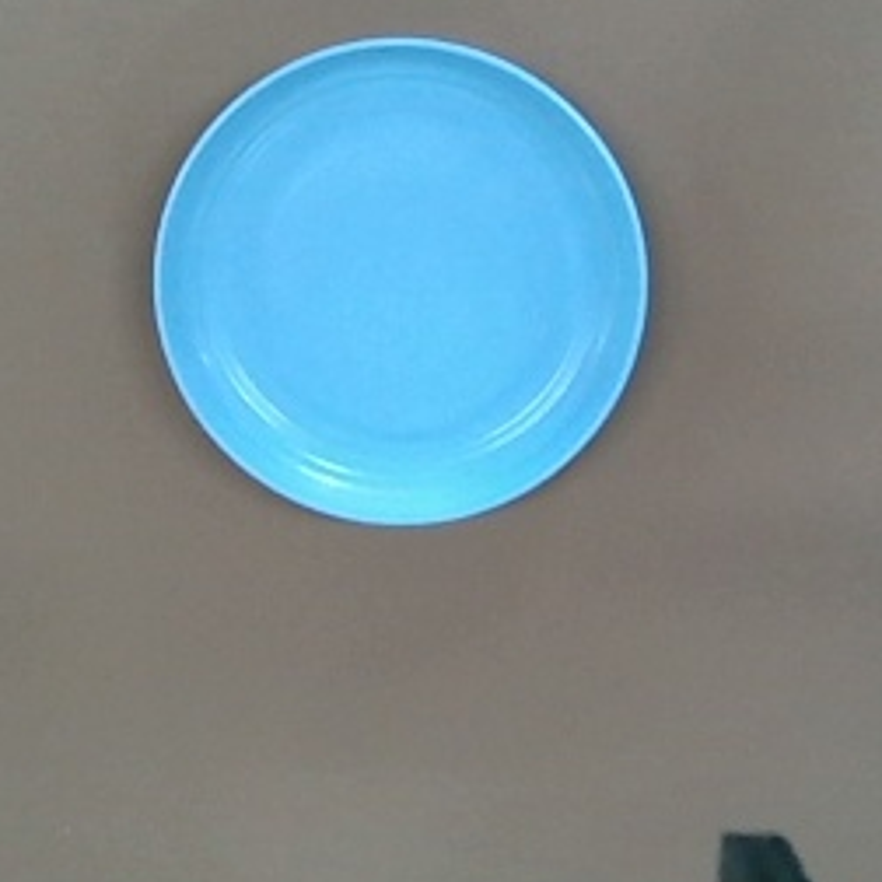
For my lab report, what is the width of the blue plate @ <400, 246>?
About 20.1 cm.
